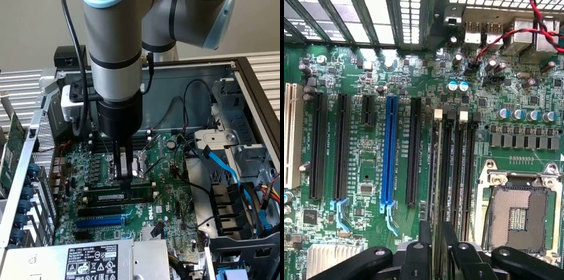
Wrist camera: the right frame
In this picture, how far from the camera is the empty CPU socket located at 518,216 in centimeters? Leave out the unit.
20.4
Compare point 515,254 with the ram located at 437,174: which one is closer to the camera?
point 515,254
How far does point 559,171 lie from the point of view of this shot in centimeters? Leave out the unit.
20.7
